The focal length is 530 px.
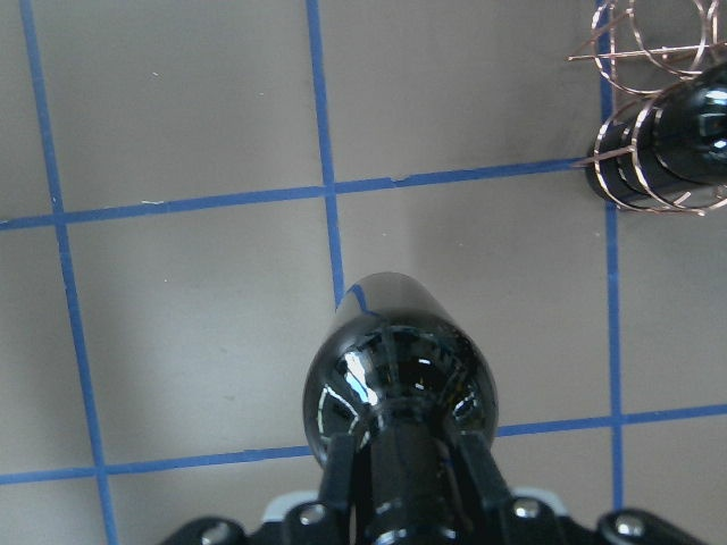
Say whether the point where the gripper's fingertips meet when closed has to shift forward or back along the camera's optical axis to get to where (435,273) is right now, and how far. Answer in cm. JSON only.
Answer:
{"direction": "forward", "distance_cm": 31.1}

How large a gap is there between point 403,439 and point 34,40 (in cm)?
49.3

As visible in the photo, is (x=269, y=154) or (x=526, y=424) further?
(x=526, y=424)

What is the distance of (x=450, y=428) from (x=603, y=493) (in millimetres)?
433

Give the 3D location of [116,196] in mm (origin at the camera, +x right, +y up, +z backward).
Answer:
(-224, 64, -463)

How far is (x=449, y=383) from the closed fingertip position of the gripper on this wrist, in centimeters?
2.9

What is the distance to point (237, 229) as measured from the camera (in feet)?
1.53

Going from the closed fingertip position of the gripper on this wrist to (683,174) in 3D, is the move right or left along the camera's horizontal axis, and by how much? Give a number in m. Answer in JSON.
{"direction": "right", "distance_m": 0.181}

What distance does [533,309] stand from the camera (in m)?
0.47

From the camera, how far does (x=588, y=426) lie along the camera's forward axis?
48.8 cm

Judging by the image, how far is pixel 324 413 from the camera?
0.17 m

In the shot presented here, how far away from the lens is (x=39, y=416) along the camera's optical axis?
0.49m

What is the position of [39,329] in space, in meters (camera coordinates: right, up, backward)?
(-0.303, -0.056, -0.478)

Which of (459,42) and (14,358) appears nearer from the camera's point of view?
(459,42)

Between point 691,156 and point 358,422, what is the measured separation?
0.27m

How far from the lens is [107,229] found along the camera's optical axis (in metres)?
0.47

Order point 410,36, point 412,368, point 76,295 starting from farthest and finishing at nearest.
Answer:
1. point 76,295
2. point 410,36
3. point 412,368

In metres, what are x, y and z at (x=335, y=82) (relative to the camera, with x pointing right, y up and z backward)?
(-0.030, 0.160, -0.450)

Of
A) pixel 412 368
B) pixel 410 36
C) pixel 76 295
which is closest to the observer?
pixel 412 368

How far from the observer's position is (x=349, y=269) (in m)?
0.47

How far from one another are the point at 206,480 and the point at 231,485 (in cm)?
2.4

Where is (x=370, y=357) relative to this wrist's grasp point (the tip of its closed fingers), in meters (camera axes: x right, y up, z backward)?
(-0.011, 0.031, -0.012)

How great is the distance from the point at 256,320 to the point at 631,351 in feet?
1.13

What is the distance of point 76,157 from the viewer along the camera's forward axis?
0.46m

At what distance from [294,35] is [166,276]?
239mm

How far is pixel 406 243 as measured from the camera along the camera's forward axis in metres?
0.47
